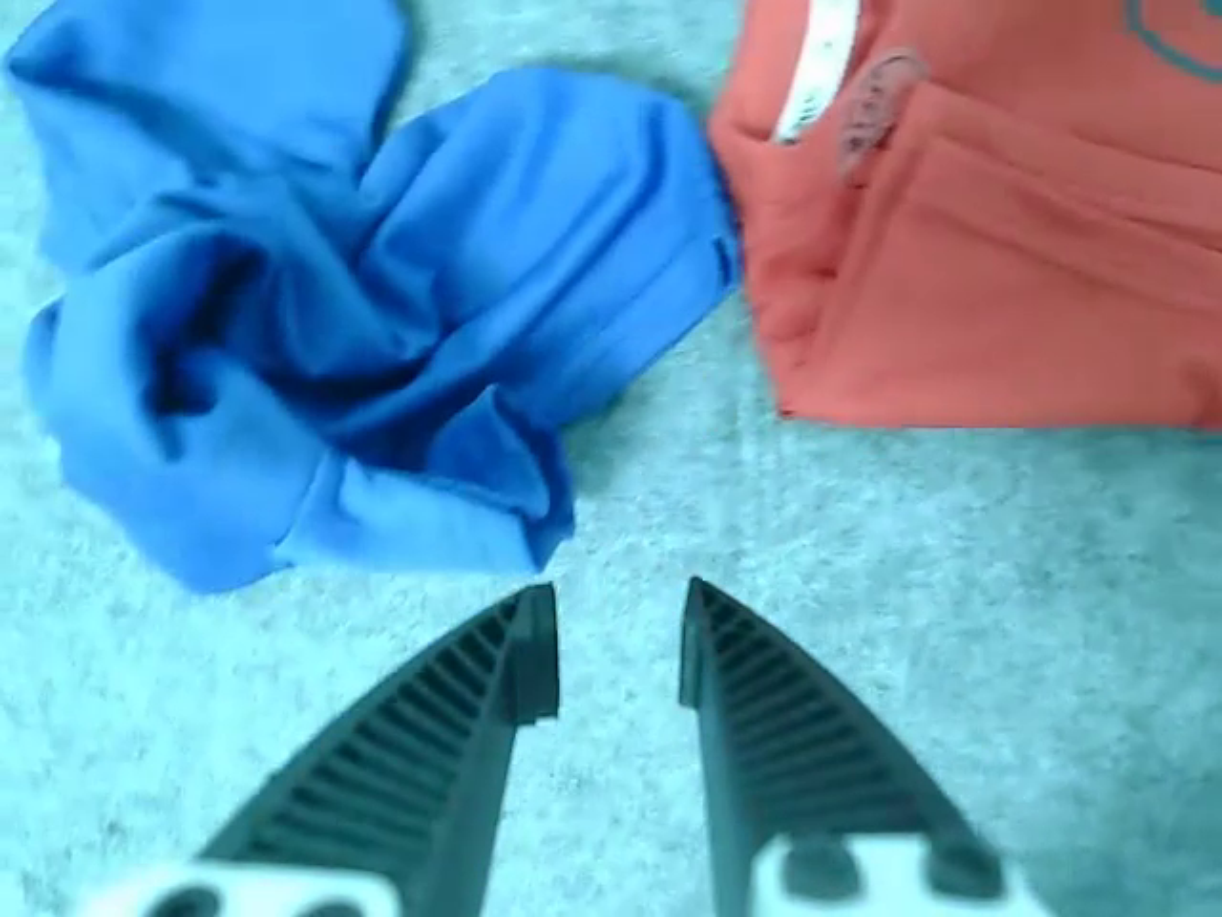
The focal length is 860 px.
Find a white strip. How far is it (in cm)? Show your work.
Location: (829, 39)
Opposite edges: (797, 66), (843, 78)
Span in the image = √((843 − 797)² + (78 − 66)²) = 48 px
Real span ≈ 1.2 cm
Distance = focal length × real span / span in the image = 860 × 1.2 / 48 = 21.5 cm
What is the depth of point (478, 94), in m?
0.25
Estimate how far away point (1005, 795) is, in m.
0.25
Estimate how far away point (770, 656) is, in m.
0.12
